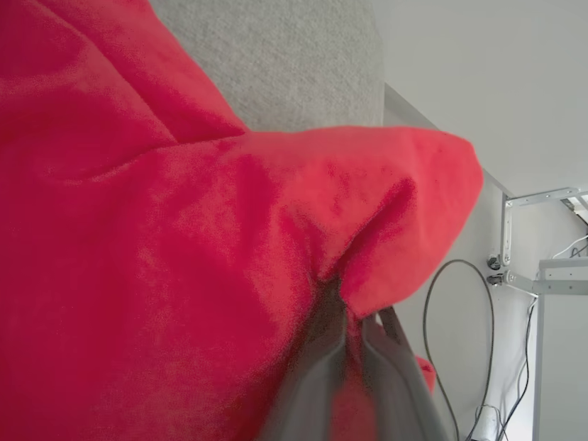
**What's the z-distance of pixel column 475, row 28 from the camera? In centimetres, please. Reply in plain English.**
In camera coordinates, pixel column 475, row 28 has a depth of 49.5 cm.

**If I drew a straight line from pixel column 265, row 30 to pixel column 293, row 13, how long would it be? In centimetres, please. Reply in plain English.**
Measured in 3D, the distance from pixel column 265, row 30 to pixel column 293, row 13 is 3.2 cm.

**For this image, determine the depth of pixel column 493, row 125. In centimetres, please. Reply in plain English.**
In camera coordinates, pixel column 493, row 125 has a depth of 71.4 cm.

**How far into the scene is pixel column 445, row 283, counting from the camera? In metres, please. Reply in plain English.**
Along the camera's viewing axis, pixel column 445, row 283 is 0.832 m out.

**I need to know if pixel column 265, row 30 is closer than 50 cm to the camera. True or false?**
True

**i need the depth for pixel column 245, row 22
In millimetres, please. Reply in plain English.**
Pixel column 245, row 22 appears at a camera distance of 184 mm.

